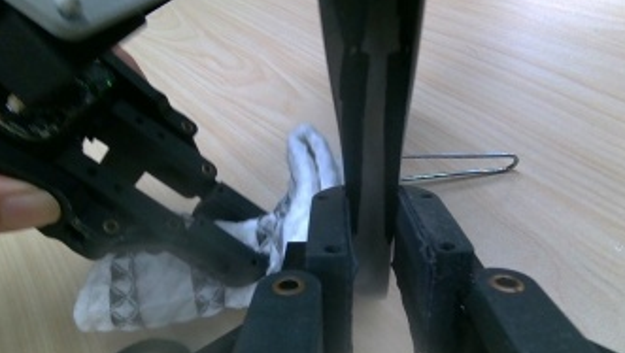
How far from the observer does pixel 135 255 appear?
0.183 m

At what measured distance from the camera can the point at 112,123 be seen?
0.170 m

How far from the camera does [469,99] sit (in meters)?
0.262

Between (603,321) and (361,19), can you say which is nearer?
(361,19)

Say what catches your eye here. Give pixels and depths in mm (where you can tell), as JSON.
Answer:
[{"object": "bent metal wire", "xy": [463, 172]}, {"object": "cloth", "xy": [152, 285], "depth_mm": 179}]

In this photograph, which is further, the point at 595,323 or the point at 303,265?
the point at 595,323

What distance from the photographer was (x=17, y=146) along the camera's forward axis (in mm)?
135

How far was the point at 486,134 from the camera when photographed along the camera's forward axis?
0.240 meters

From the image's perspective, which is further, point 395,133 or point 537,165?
point 537,165

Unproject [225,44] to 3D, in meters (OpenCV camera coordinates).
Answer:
(-0.080, -0.123, 0.395)

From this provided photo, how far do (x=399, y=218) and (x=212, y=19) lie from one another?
400 mm

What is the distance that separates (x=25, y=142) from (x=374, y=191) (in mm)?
114

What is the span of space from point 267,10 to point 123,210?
1.050 ft

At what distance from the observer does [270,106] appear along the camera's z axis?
314mm

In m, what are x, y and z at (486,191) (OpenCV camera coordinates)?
(0.094, 0.008, 0.216)

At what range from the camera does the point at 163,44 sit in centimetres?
43.1

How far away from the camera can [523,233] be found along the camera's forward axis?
195 mm

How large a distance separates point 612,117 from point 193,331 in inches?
10.14
